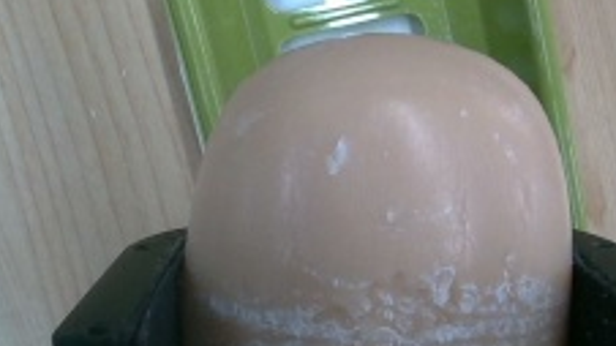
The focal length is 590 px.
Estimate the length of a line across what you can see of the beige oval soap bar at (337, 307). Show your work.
True span ≈ 5.5 cm
Opposite edges: (186, 307), (565, 307)
Apparent span = 565 - 186 = 379 px
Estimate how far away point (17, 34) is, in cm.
16.4
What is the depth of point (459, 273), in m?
0.077
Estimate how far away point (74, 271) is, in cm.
17.3
